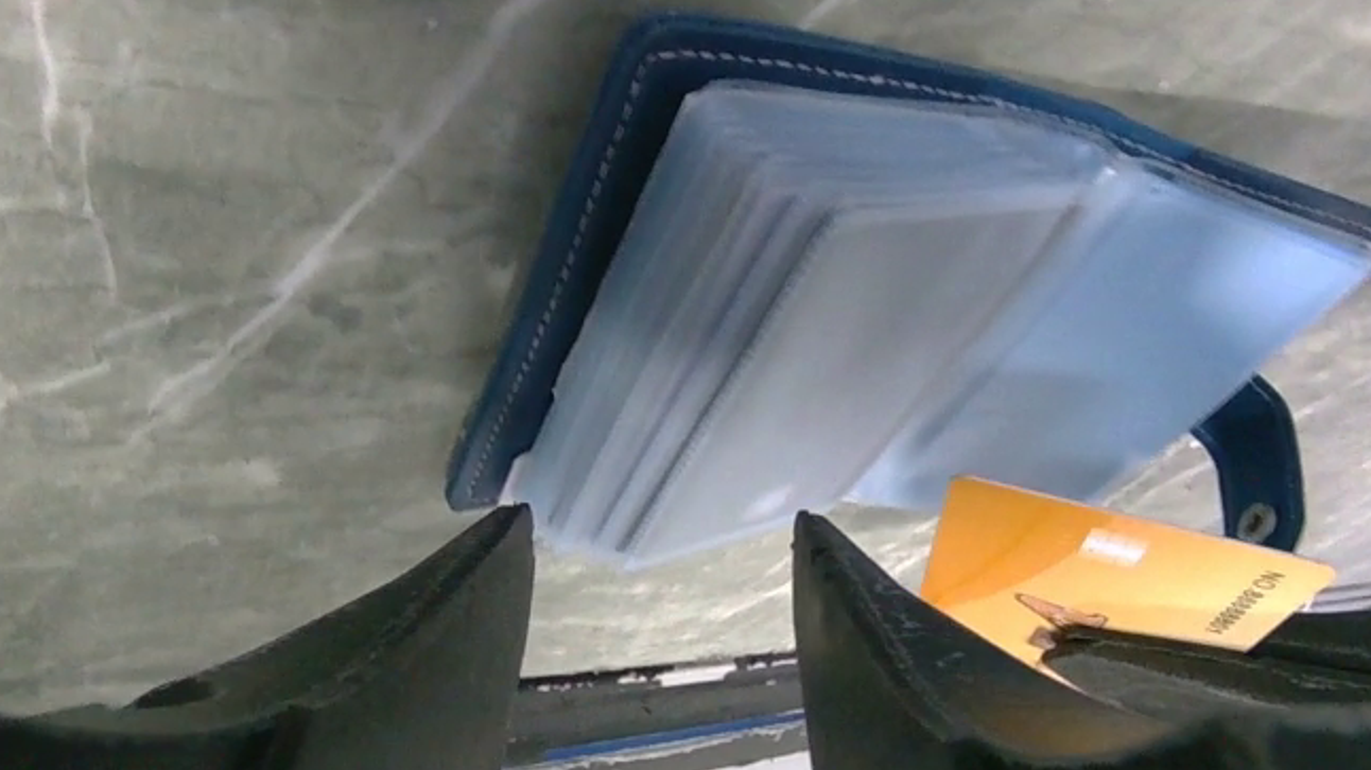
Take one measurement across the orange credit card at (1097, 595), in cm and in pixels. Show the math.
Physical size ≈ 5.6 cm
Opposite edges: (930, 556), (1266, 636)
Size in the image = √((1266 - 930)² + (636 - 556)²) = 345 px
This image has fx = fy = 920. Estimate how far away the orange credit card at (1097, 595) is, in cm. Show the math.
Depth = focal length × physical size / size in the image = 920 × 5.6 / 345 = 14.9 cm
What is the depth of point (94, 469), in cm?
14.1
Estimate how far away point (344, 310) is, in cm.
13.1
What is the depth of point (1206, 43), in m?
0.141
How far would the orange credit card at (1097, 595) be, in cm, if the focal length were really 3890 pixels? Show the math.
Depth = focal length × physical size / size in the image = 3890 × 5.6 / 345 = 63.1 cm
